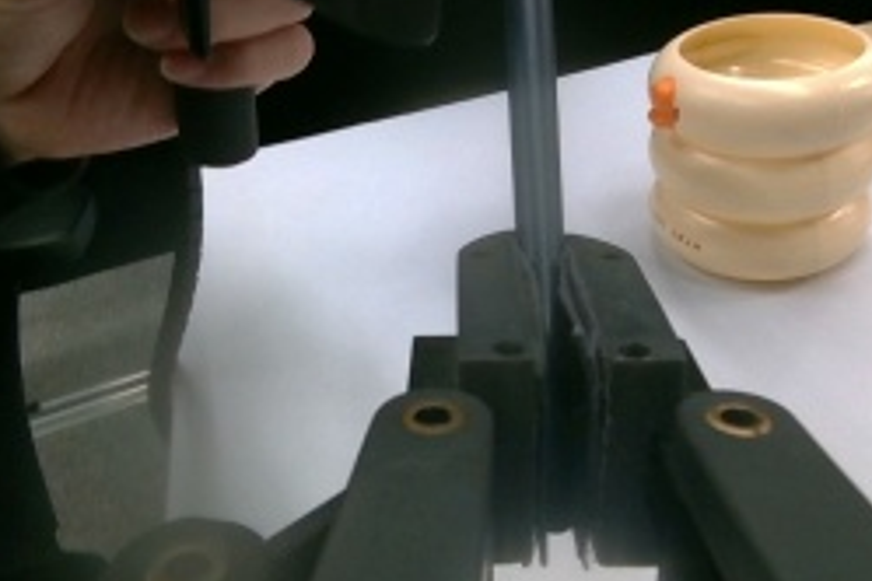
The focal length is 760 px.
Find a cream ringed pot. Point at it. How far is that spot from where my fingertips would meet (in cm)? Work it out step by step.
Where the fingertips would meet: pixel (531, 294), depth: about 11.2 cm
Cream ringed pot: pixel (768, 82), depth: about 30.0 cm
Ahead = object depth - fingertip depth = 30.0 - 11.2 = 18.8 cm
Right of the fingertips: about 10.9 cm
Down from the fingertips: about -7.3 cm
Distance = sqrt(ahead^2 + right^2 + down^2) = sqrt(18.8^2 + 10.9^2 + (-7.3)^2) = 22.9 cm
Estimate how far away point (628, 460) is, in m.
0.08
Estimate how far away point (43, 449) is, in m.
1.39
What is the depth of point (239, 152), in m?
0.26
